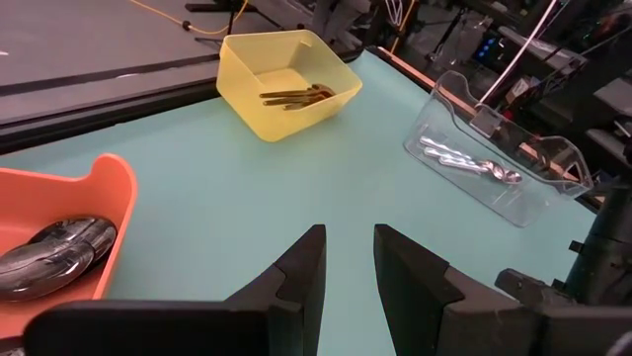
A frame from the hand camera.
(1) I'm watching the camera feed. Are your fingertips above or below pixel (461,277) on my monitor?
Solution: Above
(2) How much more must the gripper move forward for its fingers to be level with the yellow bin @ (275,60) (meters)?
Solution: 0.42 meters
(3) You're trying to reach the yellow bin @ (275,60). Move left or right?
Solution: Left
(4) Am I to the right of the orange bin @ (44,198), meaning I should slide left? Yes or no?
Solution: Yes
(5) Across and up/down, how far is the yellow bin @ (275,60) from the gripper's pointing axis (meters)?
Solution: 0.08 meters left; 0.06 meters up
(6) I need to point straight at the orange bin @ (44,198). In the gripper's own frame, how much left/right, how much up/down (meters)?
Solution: 0.20 meters left; 0.03 meters down
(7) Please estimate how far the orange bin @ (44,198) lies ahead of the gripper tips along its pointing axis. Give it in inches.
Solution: 4 inches
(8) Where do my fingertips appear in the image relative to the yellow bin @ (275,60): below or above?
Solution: Below
